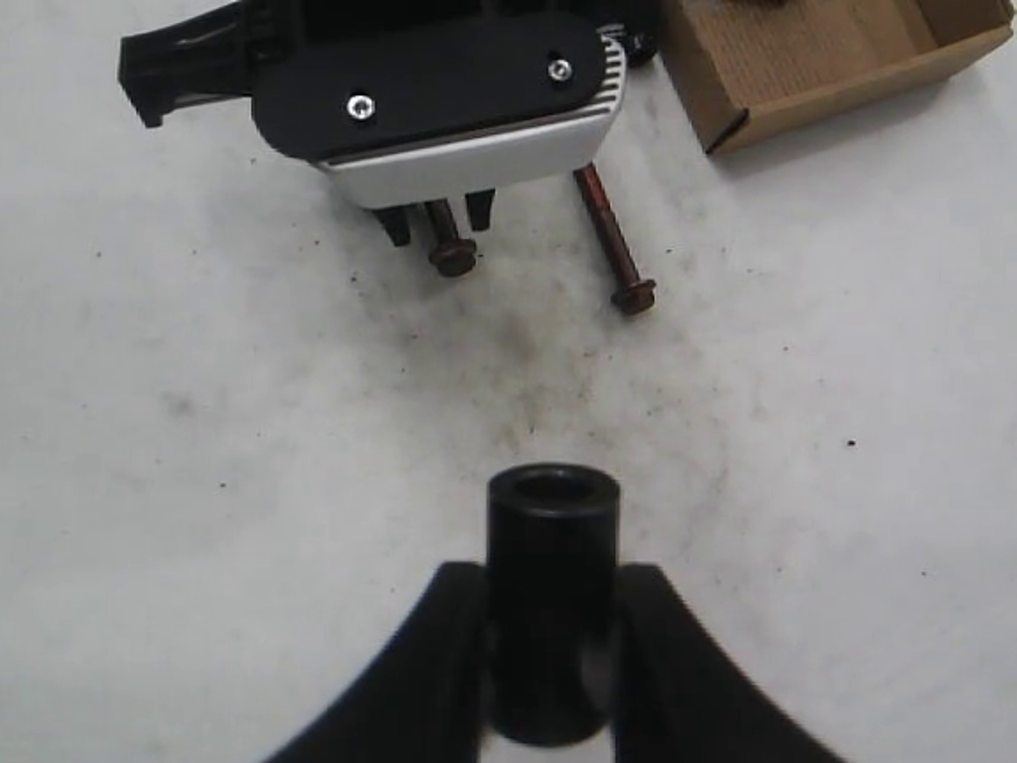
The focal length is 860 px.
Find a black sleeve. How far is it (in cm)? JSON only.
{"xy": [550, 593], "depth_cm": 10.6}
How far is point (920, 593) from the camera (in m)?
0.38
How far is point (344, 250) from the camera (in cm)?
35.5
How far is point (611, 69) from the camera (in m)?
0.20
